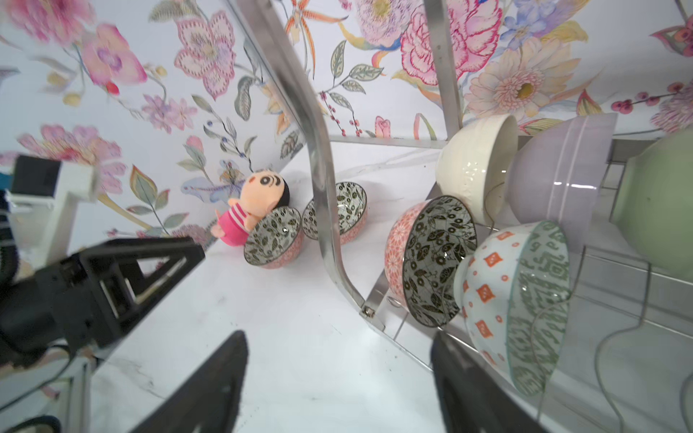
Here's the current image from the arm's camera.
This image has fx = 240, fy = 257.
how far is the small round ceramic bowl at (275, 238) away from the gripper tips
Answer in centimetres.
Around 39.9 centimetres

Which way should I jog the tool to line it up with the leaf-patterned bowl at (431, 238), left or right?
Right

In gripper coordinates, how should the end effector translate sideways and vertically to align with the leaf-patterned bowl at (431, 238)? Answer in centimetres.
Right by 11.3 centimetres / down by 7.1 centimetres

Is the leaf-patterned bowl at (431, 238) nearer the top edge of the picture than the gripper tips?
Yes

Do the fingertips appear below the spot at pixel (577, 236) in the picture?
Yes

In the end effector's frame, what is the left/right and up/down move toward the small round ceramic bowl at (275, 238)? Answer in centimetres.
Left by 11.7 centimetres / down by 18.0 centimetres

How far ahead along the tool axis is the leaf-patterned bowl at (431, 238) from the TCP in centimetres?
Around 17.2 centimetres

